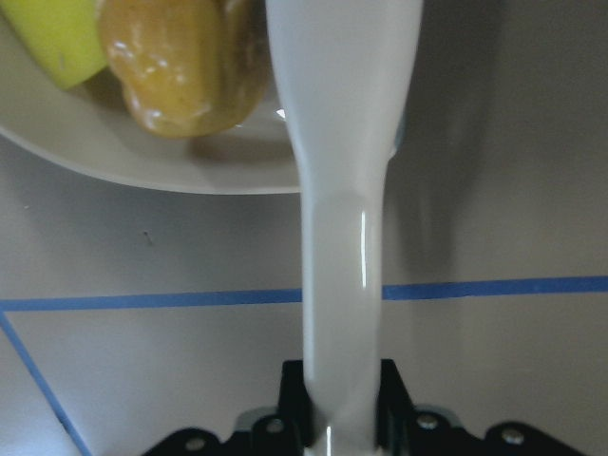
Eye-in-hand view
Is the spot at pixel [370, 416] or is the spot at pixel [553, 353] the farther one from the camera? The spot at pixel [553, 353].
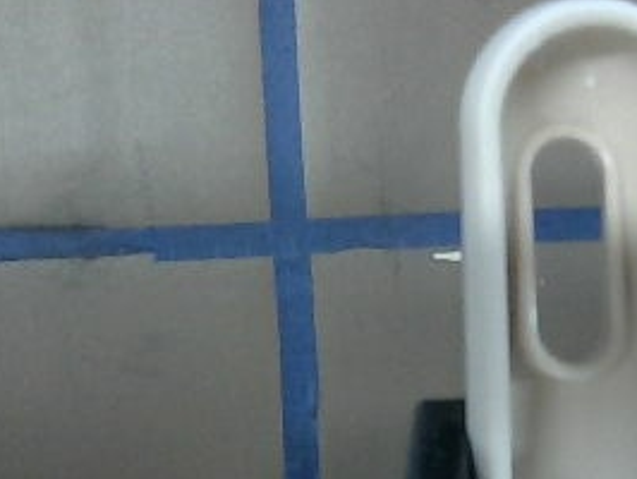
Is the spot at pixel [393, 468] or is the spot at pixel [573, 63] the farther one from the camera? The spot at pixel [393, 468].
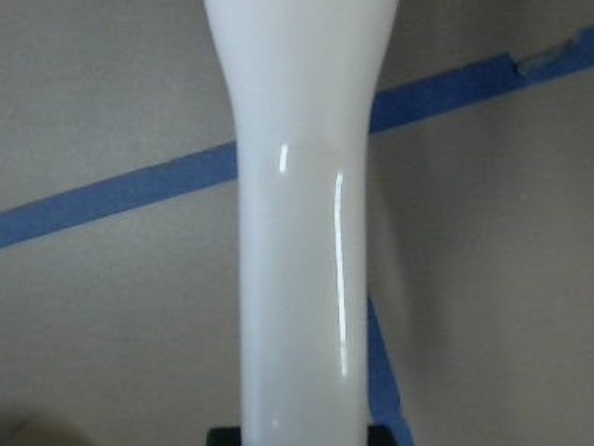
Is the spot at pixel [21, 8] or is the spot at pixel [549, 426] the farther one from the camera? The spot at pixel [549, 426].
